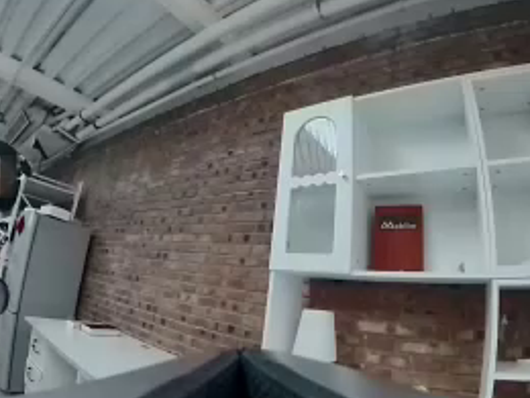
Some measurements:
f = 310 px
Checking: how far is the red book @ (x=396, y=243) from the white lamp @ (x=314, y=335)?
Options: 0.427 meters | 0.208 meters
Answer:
0.427 meters
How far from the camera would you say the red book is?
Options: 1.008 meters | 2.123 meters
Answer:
1.008 meters
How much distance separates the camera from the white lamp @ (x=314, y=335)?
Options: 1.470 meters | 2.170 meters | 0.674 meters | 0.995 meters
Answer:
0.995 meters
